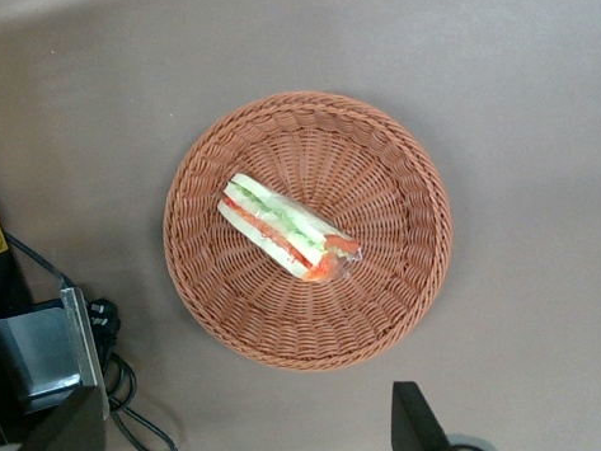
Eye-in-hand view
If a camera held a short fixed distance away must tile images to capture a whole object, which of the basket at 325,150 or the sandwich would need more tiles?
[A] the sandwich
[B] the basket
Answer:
[B]
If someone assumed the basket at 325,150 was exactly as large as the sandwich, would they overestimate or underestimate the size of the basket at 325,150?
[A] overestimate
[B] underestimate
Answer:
[B]
